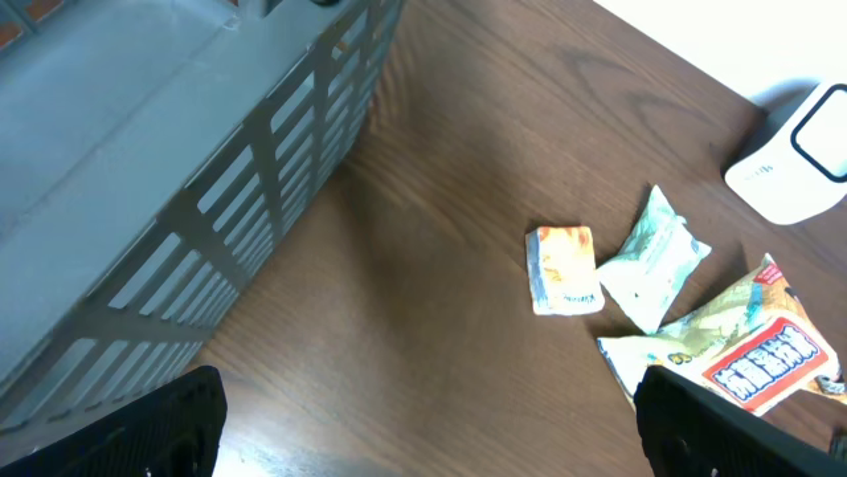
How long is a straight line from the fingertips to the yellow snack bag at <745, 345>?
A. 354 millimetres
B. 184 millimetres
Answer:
A. 354 millimetres
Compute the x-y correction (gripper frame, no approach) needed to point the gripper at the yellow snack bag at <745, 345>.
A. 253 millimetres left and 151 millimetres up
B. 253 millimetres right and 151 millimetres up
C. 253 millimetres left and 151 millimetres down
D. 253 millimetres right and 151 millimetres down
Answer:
D. 253 millimetres right and 151 millimetres down
